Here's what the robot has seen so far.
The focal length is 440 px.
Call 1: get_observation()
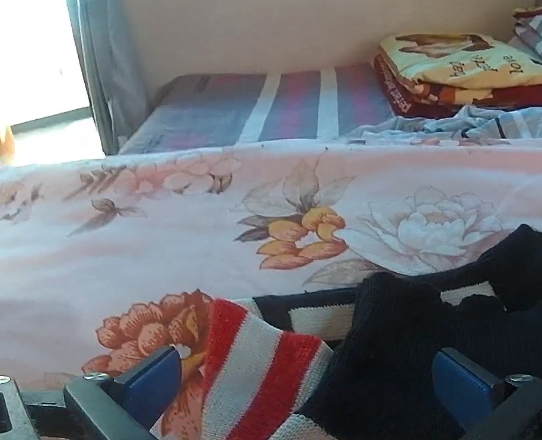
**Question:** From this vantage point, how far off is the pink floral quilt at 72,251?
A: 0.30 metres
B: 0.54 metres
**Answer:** A

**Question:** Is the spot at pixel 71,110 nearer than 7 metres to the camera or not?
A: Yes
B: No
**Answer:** A

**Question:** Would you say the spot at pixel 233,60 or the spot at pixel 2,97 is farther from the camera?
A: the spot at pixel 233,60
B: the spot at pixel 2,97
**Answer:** B

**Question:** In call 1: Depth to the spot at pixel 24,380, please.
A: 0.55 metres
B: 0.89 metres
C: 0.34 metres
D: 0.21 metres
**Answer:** D

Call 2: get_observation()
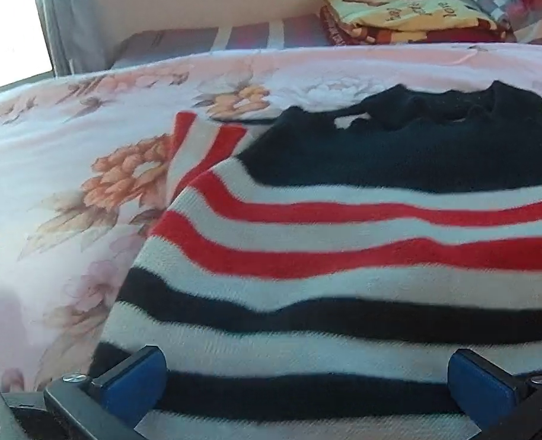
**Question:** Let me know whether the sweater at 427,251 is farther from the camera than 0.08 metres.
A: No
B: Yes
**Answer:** B

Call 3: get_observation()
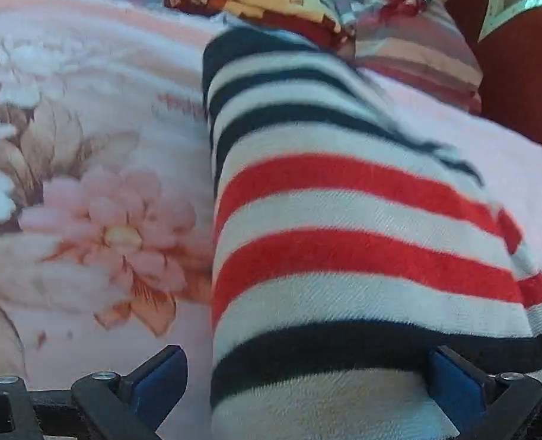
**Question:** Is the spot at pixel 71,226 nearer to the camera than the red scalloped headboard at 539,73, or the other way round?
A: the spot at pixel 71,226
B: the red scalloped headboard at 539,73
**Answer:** A

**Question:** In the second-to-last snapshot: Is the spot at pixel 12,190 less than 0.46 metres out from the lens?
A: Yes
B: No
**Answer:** A

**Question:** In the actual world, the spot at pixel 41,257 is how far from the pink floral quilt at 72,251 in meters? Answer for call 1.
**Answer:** 0.03 metres

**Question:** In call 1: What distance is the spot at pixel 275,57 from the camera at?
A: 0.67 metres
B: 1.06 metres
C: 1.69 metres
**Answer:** C

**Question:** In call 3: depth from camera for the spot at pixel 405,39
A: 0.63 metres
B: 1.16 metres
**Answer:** B

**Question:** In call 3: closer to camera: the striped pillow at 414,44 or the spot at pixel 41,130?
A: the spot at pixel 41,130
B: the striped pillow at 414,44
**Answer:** A

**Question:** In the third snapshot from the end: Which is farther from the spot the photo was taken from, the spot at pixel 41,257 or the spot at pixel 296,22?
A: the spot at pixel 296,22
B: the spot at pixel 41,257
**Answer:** A

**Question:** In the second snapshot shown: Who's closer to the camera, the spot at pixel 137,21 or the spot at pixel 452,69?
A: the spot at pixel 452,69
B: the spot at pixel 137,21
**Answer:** A

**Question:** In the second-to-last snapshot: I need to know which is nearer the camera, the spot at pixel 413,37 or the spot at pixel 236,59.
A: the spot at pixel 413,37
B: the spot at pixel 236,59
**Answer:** B

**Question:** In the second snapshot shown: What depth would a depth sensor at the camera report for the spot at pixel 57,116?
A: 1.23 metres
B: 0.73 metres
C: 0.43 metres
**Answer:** C

